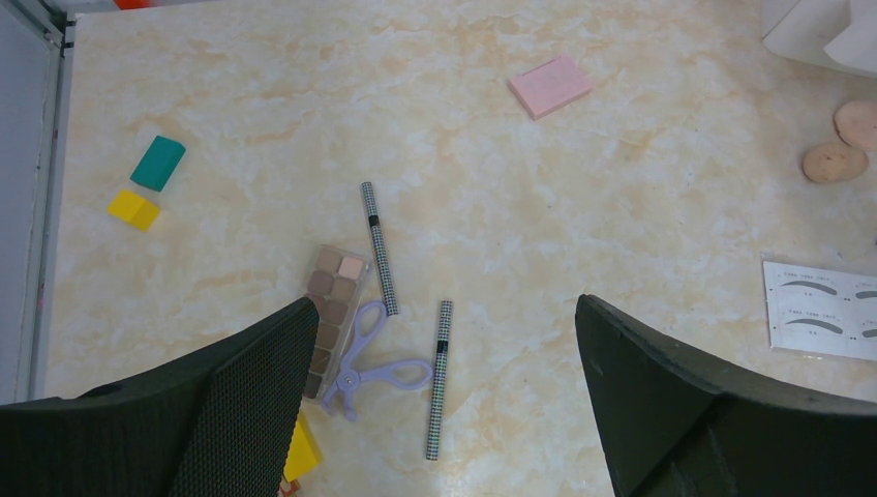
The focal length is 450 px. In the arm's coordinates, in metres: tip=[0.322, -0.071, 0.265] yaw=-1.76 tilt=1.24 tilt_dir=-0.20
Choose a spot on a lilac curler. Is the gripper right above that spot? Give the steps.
Lilac curler: pixel (349, 380)
Spot straight below the gripper: (435, 376)
Gap right in the image ≈ -0.070 m
Gap up in the image ≈ -0.004 m
Image right, in the arm's axes = (cos(yaw), sin(yaw)) = (cos(-1.76), sin(-1.76)) = (-0.188, -0.982)
Image up, in the arm's axes = (-sin(yaw), cos(yaw)) = (0.982, -0.188)
Move = gap right × image right + gap up × image up = -0.070 × (-0.188, -0.982) + (-0.004) × (0.982, -0.188) = (0.009, 0.069) m
Target = tip + move = (0.322, -0.071) + (0.009, 0.069) = (0.331, -0.002) m
Distance to move = √(0.009² + 0.069²) = 0.070 m
Lined up (within 0.02 m)? 0.070 ≥ 0.02, so no
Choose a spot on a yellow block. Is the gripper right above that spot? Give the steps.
Yellow block: pixel (134, 210)
Spot straight below the gripper: (435, 376)
Gap right in the image ≈ -0.266 m
Gap up in the image ≈ 0.133 m
Image right, in the arm's axes = (cos(yaw), sin(yaw)) = (cos(-1.76), sin(-1.76)) = (-0.188, -0.982)
Image up, in the arm's axes = (-sin(yaw), cos(yaw)) = (0.982, -0.188)
Move = gap right × image right + gap up × image up = -0.266 × (-0.188, -0.982) + 0.133 × (0.982, -0.188) = (0.181, 0.236) m
Target = tip + move = (0.322, -0.071) + (0.181, 0.236) = (0.503, 0.165) m
Distance to move = √(0.181² + 0.236²) = 0.297 m
Lined up (within 0.02 m)? 0.297 ≥ 0.02, so no
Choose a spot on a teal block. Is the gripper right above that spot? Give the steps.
Teal block: pixel (157, 162)
Spot straight below the gripper: (435, 376)
Gap right in the image ≈ -0.264 m
Gap up in the image ≈ 0.189 m
Image right, in the arm's axes = (cos(yaw), sin(yaw)) = (cos(-1.76), sin(-1.76)) = (-0.188, -0.982)
Image up, in the arm's axes = (-sin(yaw), cos(yaw)) = (0.982, -0.188)
Move = gap right × image right + gap up × image up = -0.264 × (-0.188, -0.982) + 0.189 × (0.982, -0.188) = (0.235, 0.224) m
Target = tip + move = (0.322, -0.071) + (0.235, 0.224) = (0.557, 0.153) m
Distance to move = √(0.235² + 0.224²) = 0.325 m
Lined up (within 0.02 m)? 0.325 ≥ 0.02, so no
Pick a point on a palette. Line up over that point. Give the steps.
Palette: pixel (332, 309)
Spot straight below the gripper: (435, 376)
Gap right in the image ≈ -0.091 m
Gap up in the image ≈ 0.056 m
Image right, in the arm's axes = (cos(yaw), sin(yaw)) = (cos(-1.76), sin(-1.76)) = (-0.188, -0.982)
Image up, in the arm's axes = (-sin(yaw), cos(yaw)) = (0.982, -0.188)
Move = gap right × image right + gap up × image up = -0.091 × (-0.188, -0.982) + 0.056 × (0.982, -0.188) = (0.072, 0.079) m
Target = tip + move = (0.322, -0.071) + (0.072, 0.079) = (0.394, 0.008) m
Distance to move = √(0.072² + 0.079²) = 0.107 m
Lined up before moving (within 0.02 m)? 0.107 ≥ 0.02, so no
